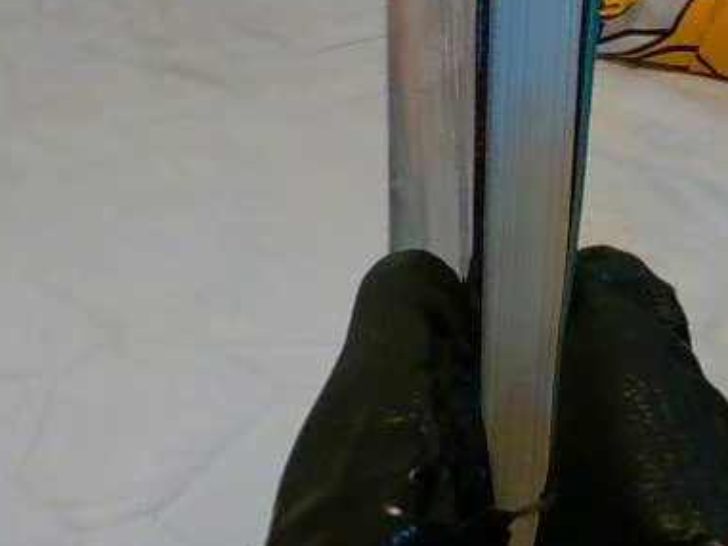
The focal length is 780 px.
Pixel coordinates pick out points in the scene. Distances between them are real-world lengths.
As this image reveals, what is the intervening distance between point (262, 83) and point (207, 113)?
0.242 feet

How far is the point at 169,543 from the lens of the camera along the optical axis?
34.9 centimetres

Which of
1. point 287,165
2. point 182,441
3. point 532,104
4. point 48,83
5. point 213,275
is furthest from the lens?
point 48,83

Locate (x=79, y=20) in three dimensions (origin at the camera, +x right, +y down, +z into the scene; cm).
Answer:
(-33.0, -29.5, 92.1)

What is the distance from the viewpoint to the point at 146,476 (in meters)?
0.374

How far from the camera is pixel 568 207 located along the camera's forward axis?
0.066m

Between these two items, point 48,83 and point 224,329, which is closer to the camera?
point 224,329

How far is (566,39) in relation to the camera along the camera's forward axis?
6.2cm

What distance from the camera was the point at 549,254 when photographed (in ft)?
0.220

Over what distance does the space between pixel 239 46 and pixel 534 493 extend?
0.802 m

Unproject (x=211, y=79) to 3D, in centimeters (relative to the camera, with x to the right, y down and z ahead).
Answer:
(-14.6, -18.6, 75.2)

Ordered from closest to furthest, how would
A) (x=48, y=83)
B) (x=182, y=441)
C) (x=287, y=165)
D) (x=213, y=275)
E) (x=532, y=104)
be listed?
(x=532, y=104), (x=182, y=441), (x=213, y=275), (x=287, y=165), (x=48, y=83)

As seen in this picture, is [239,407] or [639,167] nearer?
[239,407]

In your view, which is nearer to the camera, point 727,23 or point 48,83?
point 727,23

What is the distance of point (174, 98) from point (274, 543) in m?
0.700

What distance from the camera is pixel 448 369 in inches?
2.69

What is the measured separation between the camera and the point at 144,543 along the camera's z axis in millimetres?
350

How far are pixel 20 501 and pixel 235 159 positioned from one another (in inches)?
12.28

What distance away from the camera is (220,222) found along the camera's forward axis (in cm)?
54.0

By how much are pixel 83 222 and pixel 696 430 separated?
0.542m

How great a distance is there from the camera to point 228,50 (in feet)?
2.660

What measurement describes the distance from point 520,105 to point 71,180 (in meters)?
0.594

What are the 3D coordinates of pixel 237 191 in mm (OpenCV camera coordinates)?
(-91, -59, 572)
